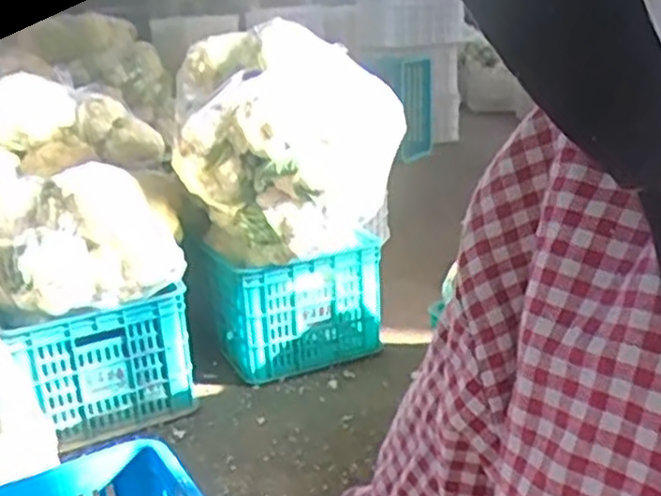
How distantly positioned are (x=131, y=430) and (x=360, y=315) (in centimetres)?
52.6

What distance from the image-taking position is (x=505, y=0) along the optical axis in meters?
0.177

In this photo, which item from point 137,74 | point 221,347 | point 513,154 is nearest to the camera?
point 513,154

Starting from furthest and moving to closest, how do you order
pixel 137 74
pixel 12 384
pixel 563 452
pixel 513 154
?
pixel 137 74
pixel 12 384
pixel 513 154
pixel 563 452

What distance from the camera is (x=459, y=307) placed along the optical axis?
23.4 cm

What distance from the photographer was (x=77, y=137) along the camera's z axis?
146.1cm

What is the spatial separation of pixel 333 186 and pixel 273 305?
275 mm

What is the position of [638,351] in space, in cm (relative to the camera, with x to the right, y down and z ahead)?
(7.0, 2.3, 16.8)

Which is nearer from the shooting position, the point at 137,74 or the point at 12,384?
the point at 12,384

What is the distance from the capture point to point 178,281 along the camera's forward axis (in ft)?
4.572

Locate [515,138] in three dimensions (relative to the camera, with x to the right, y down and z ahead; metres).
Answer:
(0.055, -0.032, 0.220)

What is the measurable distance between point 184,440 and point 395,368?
1.612 feet

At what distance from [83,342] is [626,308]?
1241 mm

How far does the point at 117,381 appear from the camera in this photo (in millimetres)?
1354

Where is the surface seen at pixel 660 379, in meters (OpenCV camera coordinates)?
(0.073, 0.029, 0.164)

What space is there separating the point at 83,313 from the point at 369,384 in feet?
2.014

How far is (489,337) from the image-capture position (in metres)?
0.226

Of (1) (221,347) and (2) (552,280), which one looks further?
(1) (221,347)

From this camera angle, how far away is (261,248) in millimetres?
1432

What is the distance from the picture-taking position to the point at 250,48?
1.426 meters

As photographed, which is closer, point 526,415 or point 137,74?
point 526,415

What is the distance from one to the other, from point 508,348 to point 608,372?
0.054 m

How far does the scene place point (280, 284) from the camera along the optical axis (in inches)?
58.83
